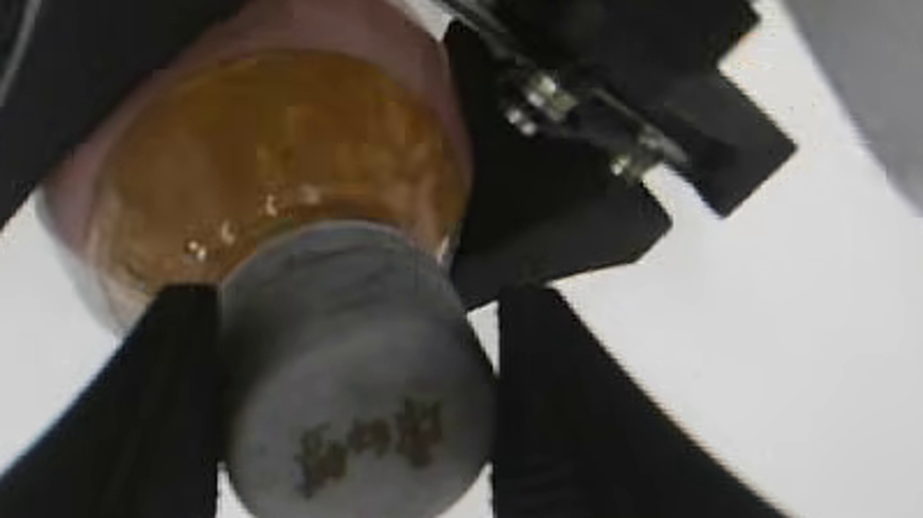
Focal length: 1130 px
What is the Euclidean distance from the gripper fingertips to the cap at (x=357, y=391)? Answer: 1.7 centimetres
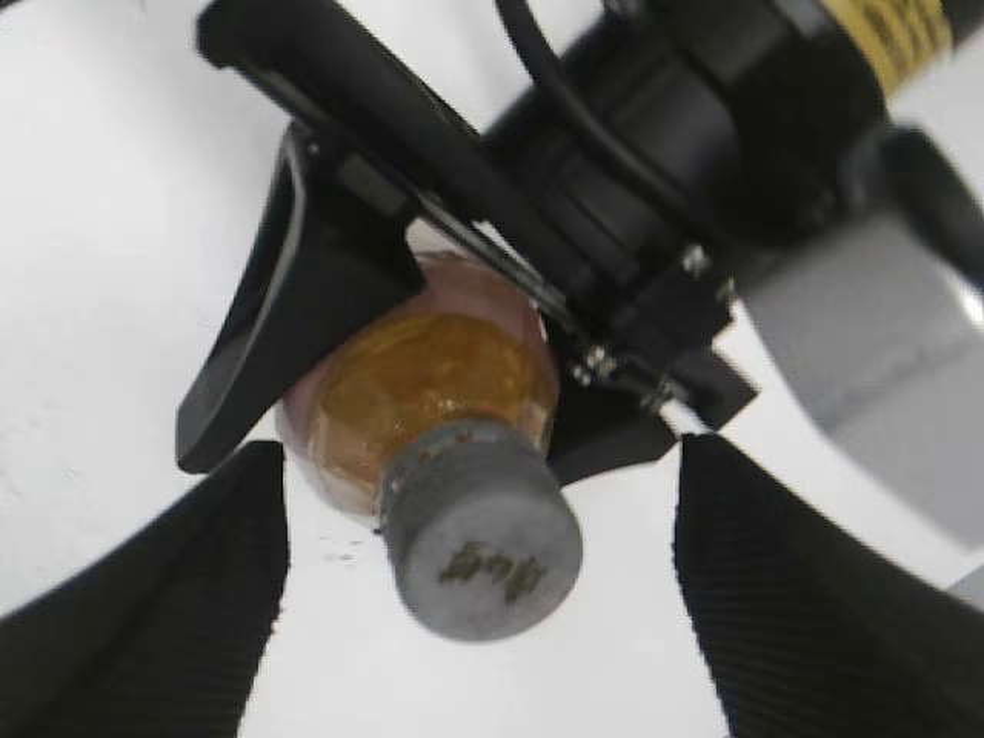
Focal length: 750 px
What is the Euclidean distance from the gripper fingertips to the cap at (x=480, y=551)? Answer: 1.3 centimetres
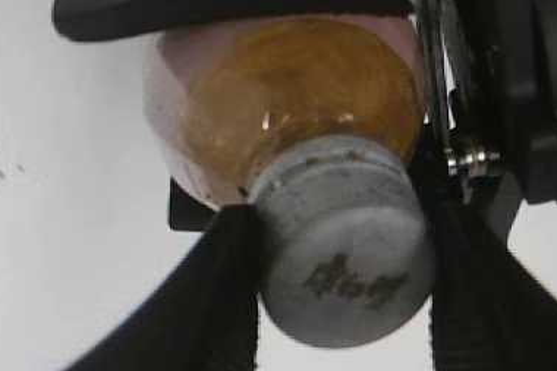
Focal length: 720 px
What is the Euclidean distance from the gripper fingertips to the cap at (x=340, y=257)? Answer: 1.7 centimetres
